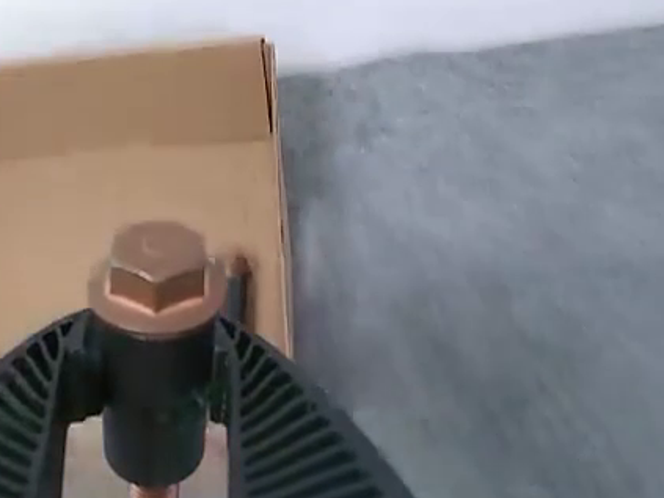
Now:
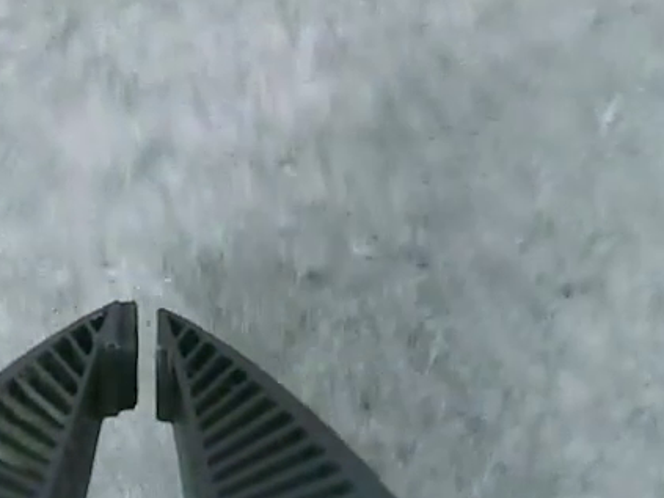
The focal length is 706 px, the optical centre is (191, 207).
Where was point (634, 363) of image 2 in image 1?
out of view
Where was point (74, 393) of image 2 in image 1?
on the gripper
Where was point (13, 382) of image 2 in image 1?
on the gripper
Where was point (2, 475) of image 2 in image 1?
on the gripper
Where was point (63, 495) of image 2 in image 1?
on the gripper
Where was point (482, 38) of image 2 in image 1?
out of view
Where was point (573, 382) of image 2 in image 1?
out of view
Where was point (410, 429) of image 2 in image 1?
out of view
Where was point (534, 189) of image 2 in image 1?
out of view
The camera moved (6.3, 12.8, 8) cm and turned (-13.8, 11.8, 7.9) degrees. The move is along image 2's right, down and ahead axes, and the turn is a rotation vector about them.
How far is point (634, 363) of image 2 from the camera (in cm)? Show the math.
In image 1: out of view, so can't triangulate
Depth by eye ≈ 16.6 cm
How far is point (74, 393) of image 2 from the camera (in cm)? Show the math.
In image 1: it moves with the camera, so can't triangulate
Depth by eye ≈ 11.1 cm
